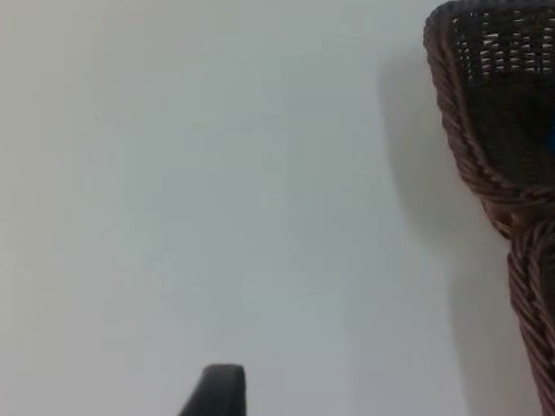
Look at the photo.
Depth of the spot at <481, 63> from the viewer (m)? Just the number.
0.550
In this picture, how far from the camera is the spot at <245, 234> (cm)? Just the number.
49.3
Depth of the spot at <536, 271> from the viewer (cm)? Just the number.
39.4
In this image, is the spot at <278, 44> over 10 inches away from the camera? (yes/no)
yes
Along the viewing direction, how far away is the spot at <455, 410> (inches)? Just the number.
16.2
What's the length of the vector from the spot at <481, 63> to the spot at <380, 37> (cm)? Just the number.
10.0
